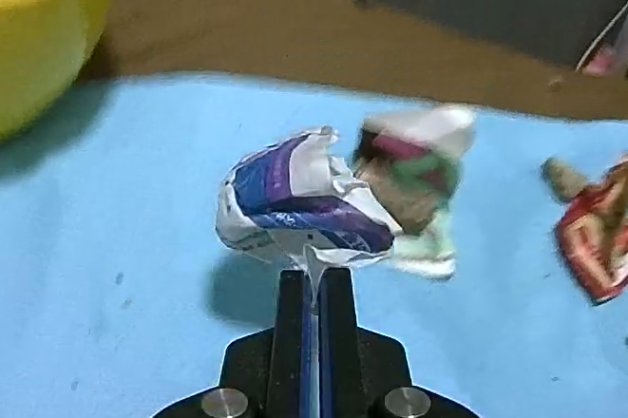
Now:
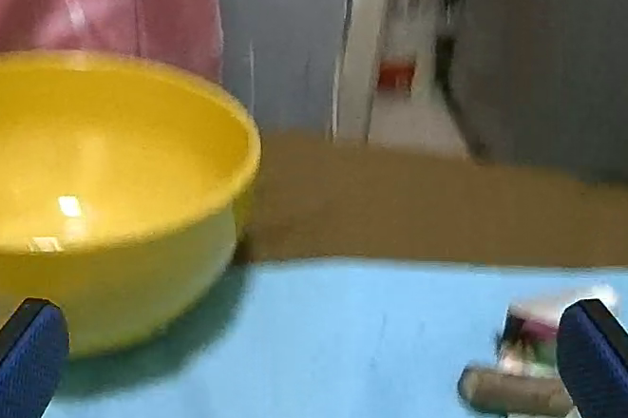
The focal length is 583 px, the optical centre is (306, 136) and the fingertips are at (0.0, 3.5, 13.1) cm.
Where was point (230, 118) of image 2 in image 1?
out of view
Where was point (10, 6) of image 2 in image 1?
out of view
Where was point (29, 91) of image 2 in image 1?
out of view
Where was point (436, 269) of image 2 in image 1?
[296, 89]
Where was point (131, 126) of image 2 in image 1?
out of view
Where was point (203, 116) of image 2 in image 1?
out of view
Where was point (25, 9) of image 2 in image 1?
out of view
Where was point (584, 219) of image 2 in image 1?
[455, 62]
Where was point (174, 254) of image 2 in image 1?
[20, 40]
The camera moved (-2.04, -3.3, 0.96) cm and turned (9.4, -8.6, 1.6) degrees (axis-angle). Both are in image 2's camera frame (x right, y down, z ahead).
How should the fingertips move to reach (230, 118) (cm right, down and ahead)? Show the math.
Match in image 1: out of view, so can't triangulate
Estimated depth ≈ 21.1 cm
Right of the camera = (x - centre x) · depth / focal length = (230 - 306) · 21.1 / 583 = -2.8 cm
Down from the camera = (y - centre y) · depth / focal length = (118 - 136) · 21.1 / 583 = -0.7 cm
Offset = (right, down, depth) - fingertips = (-2.8, -0.7, 21.1) - (0.0, 3.5, 13.1) = (-2.8, -4.2, 8.0) cm
Between the fingers? no
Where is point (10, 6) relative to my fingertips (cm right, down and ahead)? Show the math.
Match in image 1: out of view, so can't triangulate
Estimated depth ≈ 26.5 cm
Right of the camera ≈ -15.1 cm
Down from the camera ≈ -6.7 cm
Offset = (right, down, depth) - fingertips = (-15.1, -6.7, 26.5) - (0.0, 3.5, 13.1) = (-15.1, -10.2, 13.4) cm
Between the fingers? no
